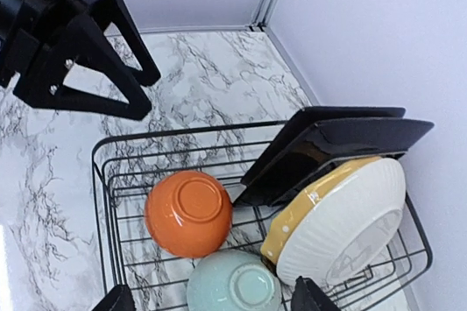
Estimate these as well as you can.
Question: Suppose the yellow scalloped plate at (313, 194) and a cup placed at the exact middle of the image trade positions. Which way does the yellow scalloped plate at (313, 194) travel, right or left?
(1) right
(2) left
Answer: 2

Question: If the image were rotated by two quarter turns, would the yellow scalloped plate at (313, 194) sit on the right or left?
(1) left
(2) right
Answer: 1

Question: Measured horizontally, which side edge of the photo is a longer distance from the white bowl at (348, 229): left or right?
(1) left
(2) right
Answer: 1

